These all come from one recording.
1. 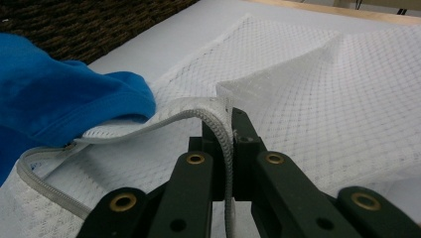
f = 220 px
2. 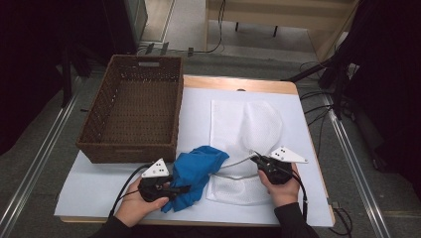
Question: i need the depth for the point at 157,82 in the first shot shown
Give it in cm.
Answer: Around 23.4cm.

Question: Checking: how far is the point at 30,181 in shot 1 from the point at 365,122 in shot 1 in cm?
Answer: Estimated: 24.8cm.

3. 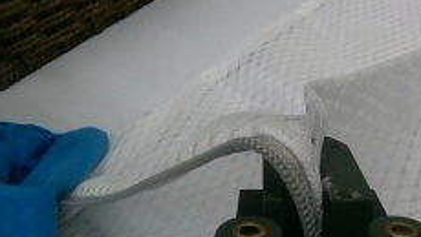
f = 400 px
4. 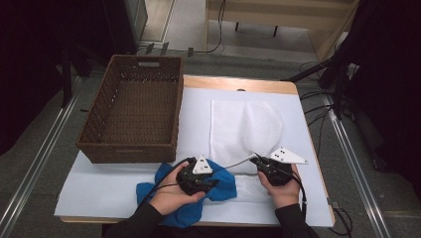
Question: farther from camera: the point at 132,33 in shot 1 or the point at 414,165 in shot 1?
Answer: The point at 132,33 in shot 1, by depth.

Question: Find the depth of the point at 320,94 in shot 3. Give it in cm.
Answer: About 19.3cm.

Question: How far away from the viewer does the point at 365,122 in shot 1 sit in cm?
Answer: I'd estimate 16.9cm.

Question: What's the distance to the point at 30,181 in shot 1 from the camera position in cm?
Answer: Close to 14.3cm.

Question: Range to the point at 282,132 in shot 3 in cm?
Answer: 8.9cm, roughly.

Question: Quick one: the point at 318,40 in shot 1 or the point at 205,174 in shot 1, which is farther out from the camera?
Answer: Looks like the point at 318,40 in shot 1.

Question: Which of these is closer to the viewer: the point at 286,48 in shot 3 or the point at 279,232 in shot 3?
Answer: The point at 279,232 in shot 3 is in front.

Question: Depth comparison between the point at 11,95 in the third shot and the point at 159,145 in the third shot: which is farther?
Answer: The point at 11,95 in the third shot is further.

